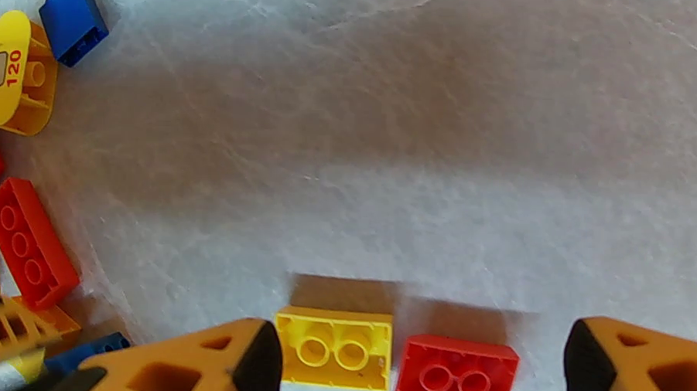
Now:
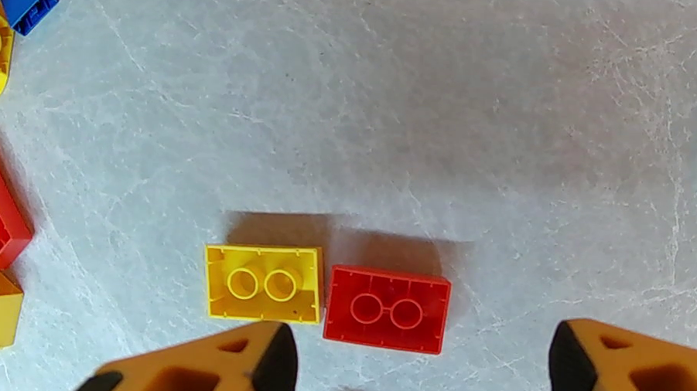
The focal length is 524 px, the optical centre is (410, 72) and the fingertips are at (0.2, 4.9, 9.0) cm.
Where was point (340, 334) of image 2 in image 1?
out of view
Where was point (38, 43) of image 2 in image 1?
[86, 77]
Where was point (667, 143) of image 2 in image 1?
out of view
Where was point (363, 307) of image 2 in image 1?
[432, 377]
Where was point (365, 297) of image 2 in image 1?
[435, 368]
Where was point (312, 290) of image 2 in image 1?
[381, 357]
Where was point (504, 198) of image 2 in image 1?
[573, 271]
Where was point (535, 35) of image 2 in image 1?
[614, 109]
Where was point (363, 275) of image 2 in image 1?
[435, 348]
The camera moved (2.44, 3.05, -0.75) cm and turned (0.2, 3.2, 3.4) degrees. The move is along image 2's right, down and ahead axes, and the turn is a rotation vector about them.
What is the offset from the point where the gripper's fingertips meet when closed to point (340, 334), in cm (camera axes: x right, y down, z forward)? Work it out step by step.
Match in image 1: out of view, so can't triangulate
Estimated depth ≈ 18.6 cm
Right of the camera ≈ -2.8 cm
Down from the camera ≈ 10.4 cm
From the fingertips = (right, down, depth) - fingertips = (-2.8, 10.4, 18.6) - (0.2, 4.9, 9.0) = (-3.0, 5.5, 9.6) cm
Between the fingers? no
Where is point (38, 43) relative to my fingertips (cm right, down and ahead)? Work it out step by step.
Match in image 1: (86, 77)
Lens distortion: too large to triangulate
Estimated depth ≈ 23.4 cm
Right of the camera ≈ -21.1 cm
Down from the camera ≈ -1.6 cm
From the fingertips = (right, down, depth) - fingertips = (-21.1, -1.6, 23.4) - (0.2, 4.9, 9.0) = (-21.3, -6.5, 14.4) cm
Between the fingers? no
